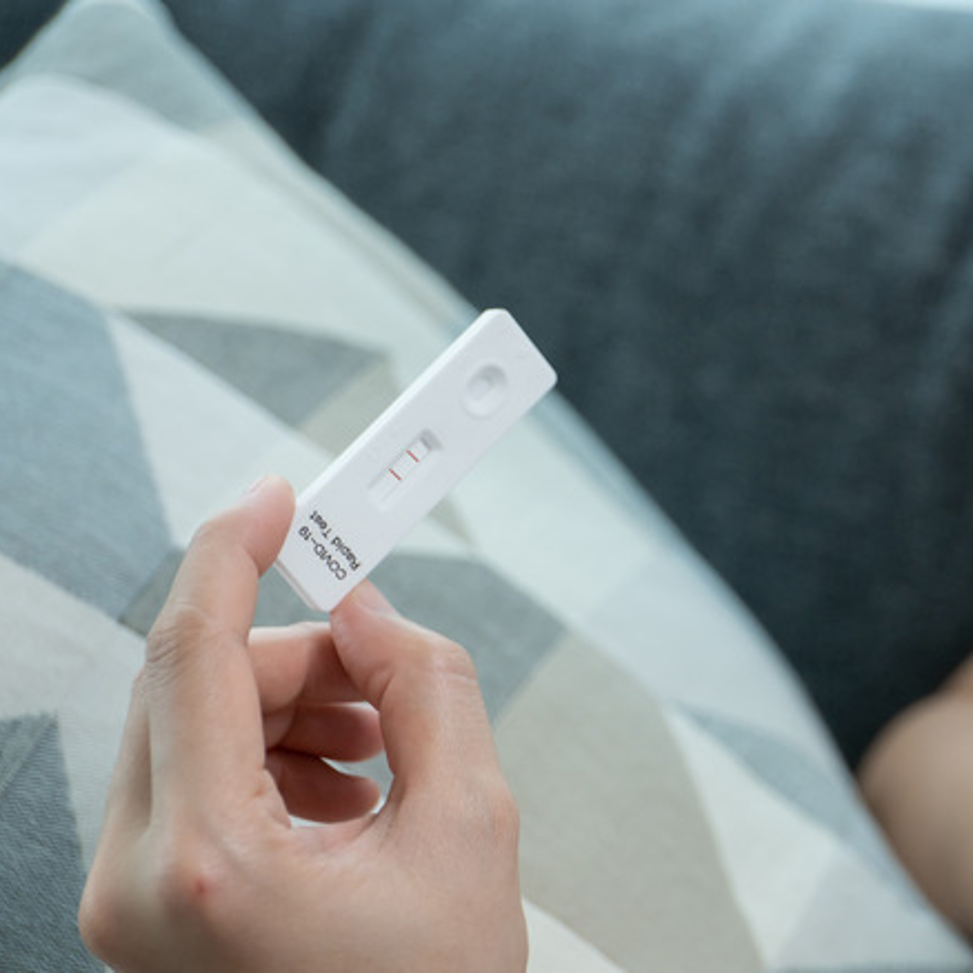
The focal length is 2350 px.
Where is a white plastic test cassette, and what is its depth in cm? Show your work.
Position in the image: (412, 458)
Endpoints: (292, 585), (525, 336)
Span in pixels = sqrt((525 - 292)**2 + (585 - 336)**2) = 341 px
Physical span ~ 6.8 cm
Distance = focal length * physical span / span in pixels = 2350 * 6.8 / 341 = 46.9 cm
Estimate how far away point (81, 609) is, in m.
0.495
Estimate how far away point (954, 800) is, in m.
0.669
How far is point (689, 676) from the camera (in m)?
0.587
